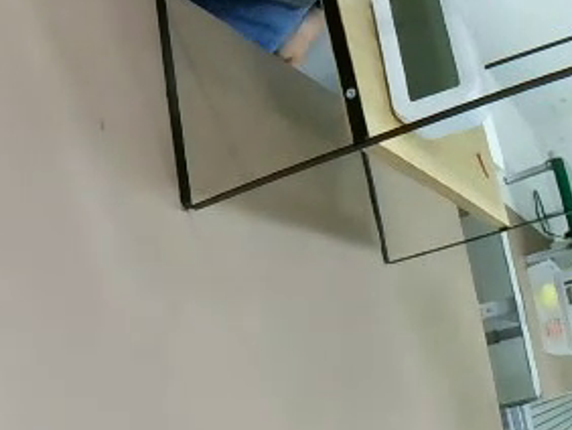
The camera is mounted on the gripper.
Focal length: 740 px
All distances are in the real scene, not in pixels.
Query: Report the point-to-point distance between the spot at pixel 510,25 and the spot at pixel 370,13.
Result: 237.3 centimetres
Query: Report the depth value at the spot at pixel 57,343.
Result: 41.5 centimetres
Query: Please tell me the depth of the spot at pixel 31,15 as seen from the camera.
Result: 47.3 centimetres
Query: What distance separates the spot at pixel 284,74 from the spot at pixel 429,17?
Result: 27.2 centimetres
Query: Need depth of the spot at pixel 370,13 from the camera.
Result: 57.1 centimetres
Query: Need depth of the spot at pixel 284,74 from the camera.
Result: 80.0 centimetres
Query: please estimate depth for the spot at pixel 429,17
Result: 55.2 centimetres
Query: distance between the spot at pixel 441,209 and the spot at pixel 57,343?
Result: 84.5 centimetres
